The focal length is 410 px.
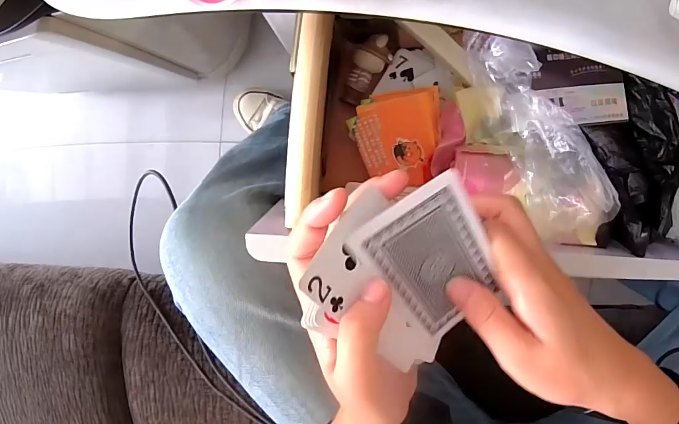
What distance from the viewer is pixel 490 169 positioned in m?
0.280

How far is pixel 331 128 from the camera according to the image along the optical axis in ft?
1.087

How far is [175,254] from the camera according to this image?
0.293 metres

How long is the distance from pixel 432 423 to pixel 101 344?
353 mm

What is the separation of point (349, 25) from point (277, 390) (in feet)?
0.974

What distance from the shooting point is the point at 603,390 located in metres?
0.159

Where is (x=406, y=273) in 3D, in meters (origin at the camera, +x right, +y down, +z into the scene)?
(0.032, 0.029, 0.190)

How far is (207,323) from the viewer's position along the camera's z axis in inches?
11.57

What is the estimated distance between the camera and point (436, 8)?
7.15 inches

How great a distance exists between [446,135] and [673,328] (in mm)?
382

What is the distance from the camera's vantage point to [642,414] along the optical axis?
161 mm

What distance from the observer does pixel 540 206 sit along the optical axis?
260 mm

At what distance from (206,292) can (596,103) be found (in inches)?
13.05

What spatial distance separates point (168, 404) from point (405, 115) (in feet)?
1.240

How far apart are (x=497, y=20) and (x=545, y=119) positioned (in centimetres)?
11.0

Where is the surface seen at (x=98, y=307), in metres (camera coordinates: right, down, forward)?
(-0.273, 0.099, 0.390)

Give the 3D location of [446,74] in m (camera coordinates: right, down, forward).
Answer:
(0.085, -0.115, 0.317)

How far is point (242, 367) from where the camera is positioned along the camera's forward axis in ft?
0.986
